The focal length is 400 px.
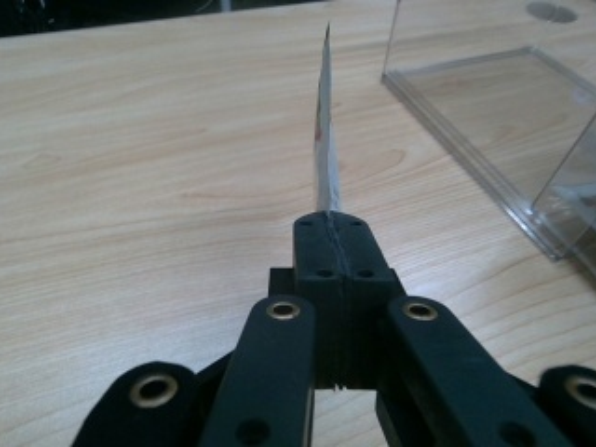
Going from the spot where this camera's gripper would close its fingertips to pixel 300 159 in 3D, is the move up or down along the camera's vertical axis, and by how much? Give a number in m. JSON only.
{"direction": "up", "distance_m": 0.046}

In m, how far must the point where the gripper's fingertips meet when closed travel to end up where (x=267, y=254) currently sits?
0.093

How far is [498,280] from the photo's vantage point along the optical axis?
0.659ft

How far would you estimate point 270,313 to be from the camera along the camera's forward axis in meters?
0.071

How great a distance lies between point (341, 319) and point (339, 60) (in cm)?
29.5

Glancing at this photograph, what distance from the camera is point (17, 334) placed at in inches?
6.62

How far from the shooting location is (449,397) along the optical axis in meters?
0.053

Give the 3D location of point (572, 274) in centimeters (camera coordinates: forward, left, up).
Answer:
(20.5, -13.8, -2.6)

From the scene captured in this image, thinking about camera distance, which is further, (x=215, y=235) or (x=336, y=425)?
(x=215, y=235)

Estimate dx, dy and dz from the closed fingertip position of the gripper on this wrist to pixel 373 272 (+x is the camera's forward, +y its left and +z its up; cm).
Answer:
(-2.8, -0.9, -0.4)

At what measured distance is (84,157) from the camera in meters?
0.242

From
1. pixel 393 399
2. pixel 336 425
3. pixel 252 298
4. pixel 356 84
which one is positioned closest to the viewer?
pixel 393 399

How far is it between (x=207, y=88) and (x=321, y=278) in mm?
252

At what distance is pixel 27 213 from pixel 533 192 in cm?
26.7

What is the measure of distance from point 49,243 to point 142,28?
239mm

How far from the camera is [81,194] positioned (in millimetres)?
222

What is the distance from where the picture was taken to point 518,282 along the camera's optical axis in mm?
200

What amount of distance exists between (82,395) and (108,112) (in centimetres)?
19.1

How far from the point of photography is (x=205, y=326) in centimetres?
17.6

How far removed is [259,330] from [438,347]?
2.8cm

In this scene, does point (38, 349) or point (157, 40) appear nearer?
point (38, 349)

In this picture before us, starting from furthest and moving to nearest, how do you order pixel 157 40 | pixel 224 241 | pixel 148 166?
pixel 157 40 > pixel 148 166 > pixel 224 241

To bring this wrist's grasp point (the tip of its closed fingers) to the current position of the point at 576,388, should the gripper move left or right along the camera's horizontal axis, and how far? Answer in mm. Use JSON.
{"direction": "right", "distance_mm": 32}

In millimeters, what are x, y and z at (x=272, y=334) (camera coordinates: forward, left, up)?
(65, 4, -18)

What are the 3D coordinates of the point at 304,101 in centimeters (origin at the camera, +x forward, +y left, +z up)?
(29.2, -0.5, 8.8)

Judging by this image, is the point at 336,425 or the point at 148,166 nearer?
the point at 336,425

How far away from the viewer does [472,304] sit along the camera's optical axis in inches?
7.53
